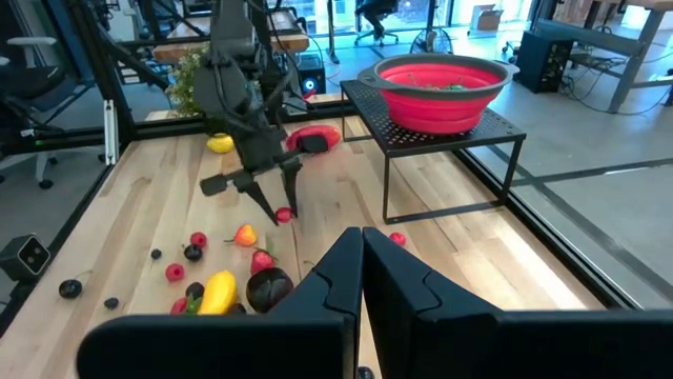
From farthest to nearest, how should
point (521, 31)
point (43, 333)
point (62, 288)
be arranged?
1. point (521, 31)
2. point (62, 288)
3. point (43, 333)

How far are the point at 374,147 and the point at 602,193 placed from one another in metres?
1.818

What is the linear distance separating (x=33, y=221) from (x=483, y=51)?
4.001 meters

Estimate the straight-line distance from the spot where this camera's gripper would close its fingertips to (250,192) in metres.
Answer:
0.384

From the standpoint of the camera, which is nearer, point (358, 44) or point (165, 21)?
point (165, 21)

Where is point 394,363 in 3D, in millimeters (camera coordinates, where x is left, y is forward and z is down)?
(-13, 71, 36)

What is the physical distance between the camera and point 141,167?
730 millimetres

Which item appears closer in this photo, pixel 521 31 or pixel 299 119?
pixel 299 119

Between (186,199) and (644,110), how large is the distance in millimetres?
3580

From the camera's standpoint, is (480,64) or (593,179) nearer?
(480,64)

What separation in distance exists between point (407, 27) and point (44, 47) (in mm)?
3656

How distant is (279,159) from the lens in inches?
18.82

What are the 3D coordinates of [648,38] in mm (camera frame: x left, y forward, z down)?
(-2121, 2284, -1017)

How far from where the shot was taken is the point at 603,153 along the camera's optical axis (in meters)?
2.240

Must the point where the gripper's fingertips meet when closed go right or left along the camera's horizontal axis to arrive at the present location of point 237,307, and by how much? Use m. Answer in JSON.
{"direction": "left", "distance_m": 0.128}

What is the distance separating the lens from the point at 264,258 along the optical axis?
46.6 centimetres

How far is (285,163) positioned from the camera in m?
0.482

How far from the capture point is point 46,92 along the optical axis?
2313 mm

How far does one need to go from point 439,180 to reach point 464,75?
192 mm

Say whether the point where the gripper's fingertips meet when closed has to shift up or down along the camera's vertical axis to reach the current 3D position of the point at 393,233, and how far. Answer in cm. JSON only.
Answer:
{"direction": "down", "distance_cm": 4.7}

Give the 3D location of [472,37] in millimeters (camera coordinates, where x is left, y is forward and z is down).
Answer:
(-1707, 4165, -1866)

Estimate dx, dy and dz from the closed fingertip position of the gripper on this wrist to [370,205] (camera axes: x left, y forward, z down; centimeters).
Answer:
(-5.3, 48.1, 0.9)

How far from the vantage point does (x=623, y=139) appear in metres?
2.373

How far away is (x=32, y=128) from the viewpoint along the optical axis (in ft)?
2.677

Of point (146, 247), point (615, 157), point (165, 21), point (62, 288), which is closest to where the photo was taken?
point (62, 288)

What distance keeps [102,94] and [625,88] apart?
3.254 m

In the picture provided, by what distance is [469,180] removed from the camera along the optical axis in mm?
641
